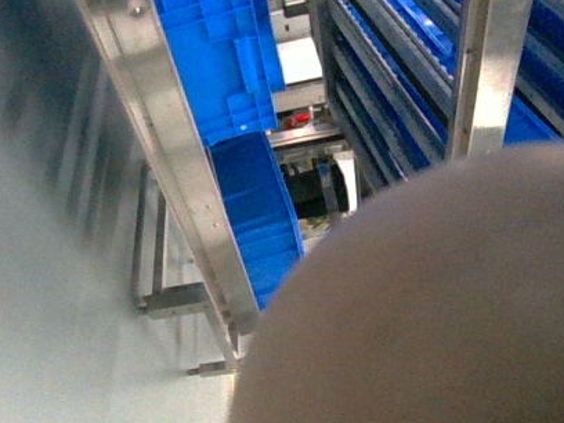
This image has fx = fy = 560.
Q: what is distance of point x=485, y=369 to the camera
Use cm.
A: 6.1
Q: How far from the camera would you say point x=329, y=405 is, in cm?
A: 6.9
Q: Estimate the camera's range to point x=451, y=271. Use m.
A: 0.069
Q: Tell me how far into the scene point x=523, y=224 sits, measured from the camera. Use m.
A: 0.070
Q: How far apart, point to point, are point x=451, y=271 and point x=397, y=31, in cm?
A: 126.8
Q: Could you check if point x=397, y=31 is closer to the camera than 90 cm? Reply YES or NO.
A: NO
